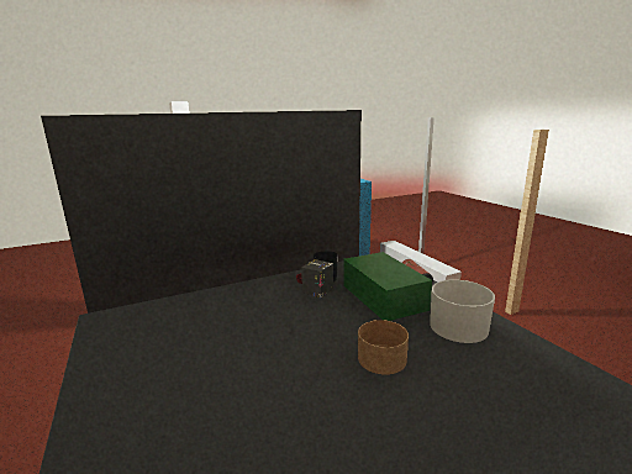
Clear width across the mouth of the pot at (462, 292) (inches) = 5.5 inches
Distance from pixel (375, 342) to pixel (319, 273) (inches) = 11.5 inches
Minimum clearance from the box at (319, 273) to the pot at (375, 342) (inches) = 10.7 inches
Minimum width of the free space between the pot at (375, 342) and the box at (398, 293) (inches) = 4.1 inches
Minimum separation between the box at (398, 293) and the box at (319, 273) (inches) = 1.6 inches
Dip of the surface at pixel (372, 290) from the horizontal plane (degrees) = 89 degrees
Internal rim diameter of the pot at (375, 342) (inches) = 4.2 inches
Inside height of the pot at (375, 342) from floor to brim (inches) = 2.5 inches
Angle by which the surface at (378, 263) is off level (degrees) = 0 degrees
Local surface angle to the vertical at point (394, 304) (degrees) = 0 degrees
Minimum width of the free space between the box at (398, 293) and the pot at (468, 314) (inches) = 1.0 inches
